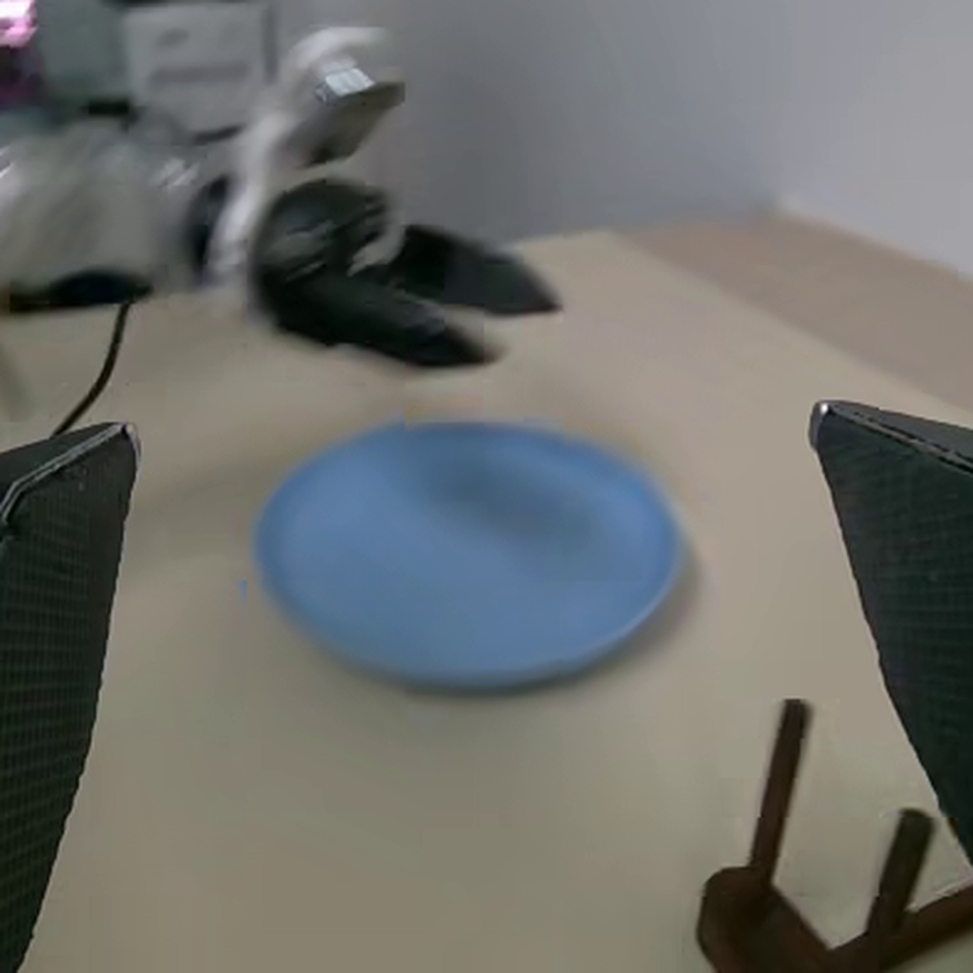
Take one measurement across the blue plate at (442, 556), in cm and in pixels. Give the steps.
Real size ≈ 17.6 cm
Edge pixels: (260, 556), (680, 556)
Size in pixels = 680 - 260 = 420 px
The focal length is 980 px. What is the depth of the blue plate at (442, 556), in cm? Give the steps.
Distance = focal length * real size / size in pixels = 980 * 17.6 / 420 = 41.1 cm
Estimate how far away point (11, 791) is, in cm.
6.9
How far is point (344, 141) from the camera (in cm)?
40.1
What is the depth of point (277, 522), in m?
0.437
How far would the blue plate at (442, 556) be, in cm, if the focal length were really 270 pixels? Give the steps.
Distance = focal length * real size / size in pixels = 270 * 17.6 / 420 = 11.3 cm
